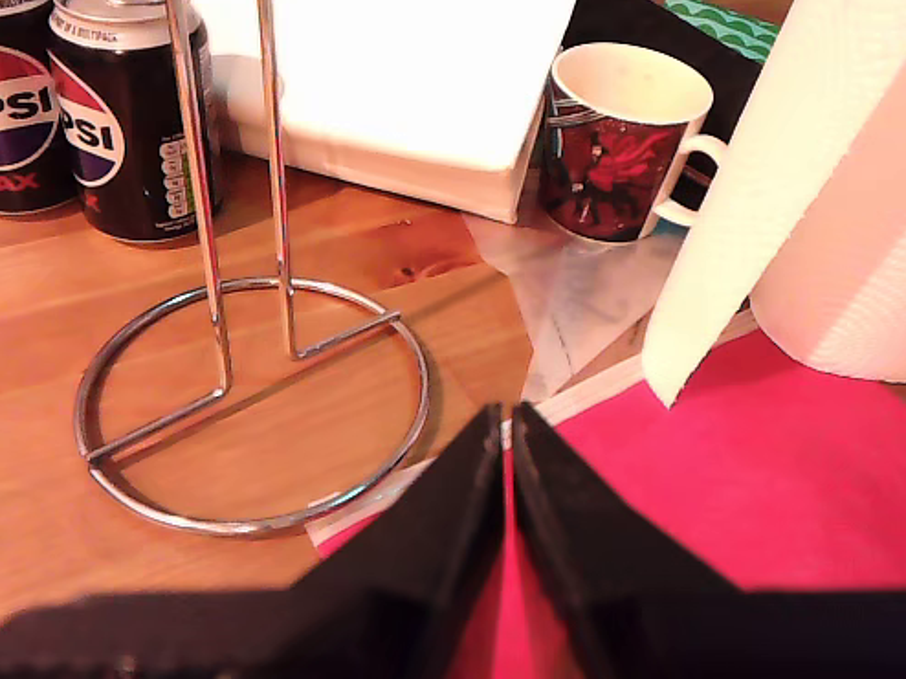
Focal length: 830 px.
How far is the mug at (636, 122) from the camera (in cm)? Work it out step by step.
Physical size ≈ 10.7 cm
Opposite edges: (626, 241), (643, 47)
Size in pixels = √((643 - 626)² + (241 - 47)²) = 195 px
Distance = focal length · physical size / size in pixels = 830 · 10.7 / 195 = 45.5 cm
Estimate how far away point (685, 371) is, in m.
0.337
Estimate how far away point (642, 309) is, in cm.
40.5
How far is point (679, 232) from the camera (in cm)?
45.8
